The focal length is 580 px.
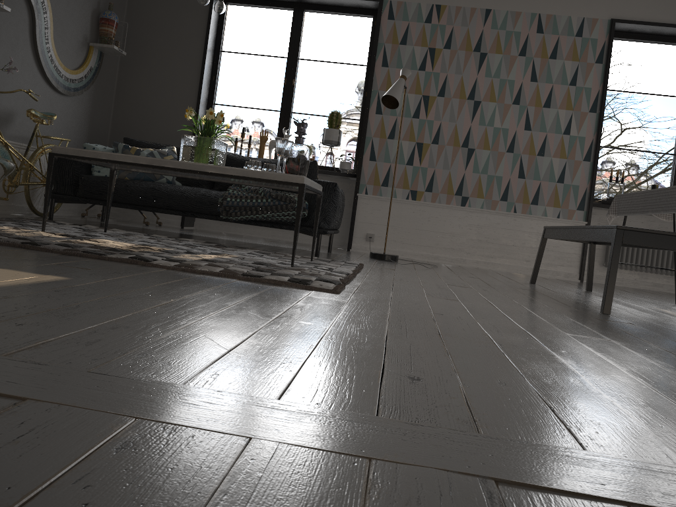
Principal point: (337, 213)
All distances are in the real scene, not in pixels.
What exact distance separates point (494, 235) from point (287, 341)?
4.81 meters

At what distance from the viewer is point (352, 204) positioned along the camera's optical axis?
20.7 ft

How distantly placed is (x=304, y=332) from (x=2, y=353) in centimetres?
70

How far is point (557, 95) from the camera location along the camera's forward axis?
19.2ft

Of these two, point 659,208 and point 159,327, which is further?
point 659,208

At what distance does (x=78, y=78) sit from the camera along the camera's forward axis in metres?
5.57

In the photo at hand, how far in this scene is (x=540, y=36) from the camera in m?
5.87

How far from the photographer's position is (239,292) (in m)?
2.07

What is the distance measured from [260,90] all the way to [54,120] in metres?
33.4

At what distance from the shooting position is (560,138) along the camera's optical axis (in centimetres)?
583

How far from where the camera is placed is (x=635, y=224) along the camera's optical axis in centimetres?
600

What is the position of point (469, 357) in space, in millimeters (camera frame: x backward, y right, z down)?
(-1470, 332, 362)

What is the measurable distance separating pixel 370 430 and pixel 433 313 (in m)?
1.35

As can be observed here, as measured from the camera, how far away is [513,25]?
5.90m

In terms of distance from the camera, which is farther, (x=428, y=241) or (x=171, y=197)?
(x=428, y=241)

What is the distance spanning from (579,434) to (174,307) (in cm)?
108

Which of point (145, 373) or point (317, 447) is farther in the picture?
point (145, 373)

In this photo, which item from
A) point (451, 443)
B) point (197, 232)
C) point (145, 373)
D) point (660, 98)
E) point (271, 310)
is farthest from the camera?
point (660, 98)

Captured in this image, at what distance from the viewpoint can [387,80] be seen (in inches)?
237

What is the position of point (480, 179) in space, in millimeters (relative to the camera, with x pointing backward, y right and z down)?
(-5900, 1437, -347)

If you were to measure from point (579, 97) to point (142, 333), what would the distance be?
5545 millimetres

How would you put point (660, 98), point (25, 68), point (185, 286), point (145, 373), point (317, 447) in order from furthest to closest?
point (660, 98) → point (25, 68) → point (185, 286) → point (145, 373) → point (317, 447)

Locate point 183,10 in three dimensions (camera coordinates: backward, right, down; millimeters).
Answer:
(-6276, -1663, -2178)
